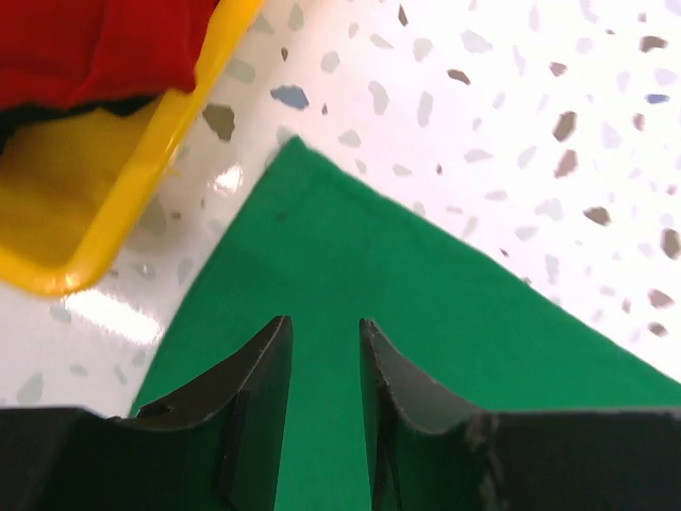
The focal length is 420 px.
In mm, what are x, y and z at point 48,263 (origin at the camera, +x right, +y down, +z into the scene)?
(-107, 2, 147)

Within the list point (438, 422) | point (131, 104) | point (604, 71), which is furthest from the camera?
point (604, 71)

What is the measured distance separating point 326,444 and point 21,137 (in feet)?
0.72

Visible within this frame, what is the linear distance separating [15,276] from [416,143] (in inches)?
7.57

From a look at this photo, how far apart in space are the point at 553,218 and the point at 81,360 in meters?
0.28

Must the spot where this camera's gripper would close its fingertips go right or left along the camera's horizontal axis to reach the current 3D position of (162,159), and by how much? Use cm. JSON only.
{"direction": "left", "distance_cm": 5.9}

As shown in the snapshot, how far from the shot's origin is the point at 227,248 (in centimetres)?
21.6

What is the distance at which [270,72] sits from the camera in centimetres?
21.4

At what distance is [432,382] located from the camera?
9.1 centimetres

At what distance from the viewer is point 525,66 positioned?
242mm

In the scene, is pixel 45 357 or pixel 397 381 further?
pixel 45 357

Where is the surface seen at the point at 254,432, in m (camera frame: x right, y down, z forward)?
(-0.019, 0.036, 0.085)

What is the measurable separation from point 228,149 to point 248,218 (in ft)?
0.12

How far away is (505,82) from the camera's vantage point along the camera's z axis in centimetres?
24.1

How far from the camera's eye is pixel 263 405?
0.306 ft

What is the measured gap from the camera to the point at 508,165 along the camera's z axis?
0.24 metres

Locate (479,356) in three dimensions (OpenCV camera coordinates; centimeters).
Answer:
(8.0, 5.9, 25.1)

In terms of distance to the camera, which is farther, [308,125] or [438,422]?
[308,125]

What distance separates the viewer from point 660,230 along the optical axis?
27.2cm

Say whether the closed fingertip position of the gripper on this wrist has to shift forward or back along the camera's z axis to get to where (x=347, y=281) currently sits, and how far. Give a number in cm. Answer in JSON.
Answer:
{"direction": "forward", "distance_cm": 8.2}

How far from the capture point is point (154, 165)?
0.15 metres

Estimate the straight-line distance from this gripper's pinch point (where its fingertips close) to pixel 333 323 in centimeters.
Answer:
8.3

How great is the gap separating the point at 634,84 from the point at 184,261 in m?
0.29

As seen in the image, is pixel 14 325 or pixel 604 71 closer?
pixel 14 325

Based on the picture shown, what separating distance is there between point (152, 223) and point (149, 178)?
0.214 ft

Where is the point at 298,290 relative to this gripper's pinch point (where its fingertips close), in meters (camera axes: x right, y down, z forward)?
(-0.018, -0.008, 0.077)

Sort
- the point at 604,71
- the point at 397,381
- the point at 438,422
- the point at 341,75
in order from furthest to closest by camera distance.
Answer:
the point at 604,71 > the point at 341,75 > the point at 397,381 > the point at 438,422
